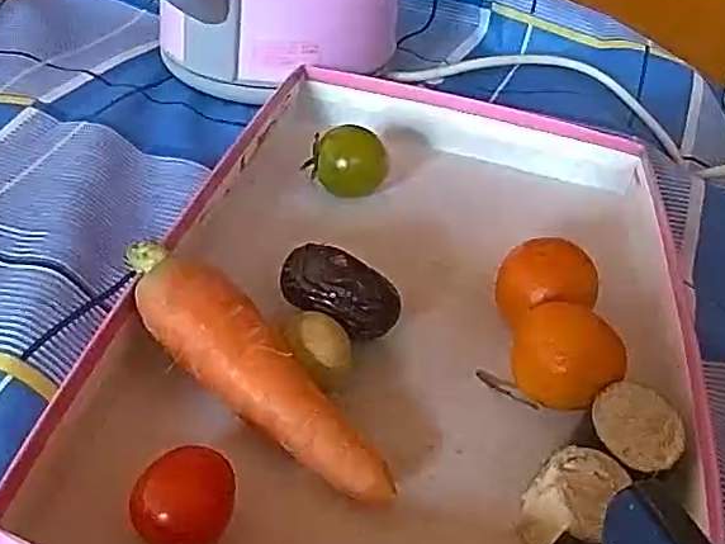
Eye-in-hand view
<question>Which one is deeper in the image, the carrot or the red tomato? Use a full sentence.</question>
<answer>Looking at the red tomato and the carrot, the one further back is the carrot.</answer>
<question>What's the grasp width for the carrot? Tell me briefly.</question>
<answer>Edge to edge, the carrot spans 0.024 m.</answer>
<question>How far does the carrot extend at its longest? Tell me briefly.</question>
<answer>Along its longest axis, the carrot measures 0.108 m.</answer>
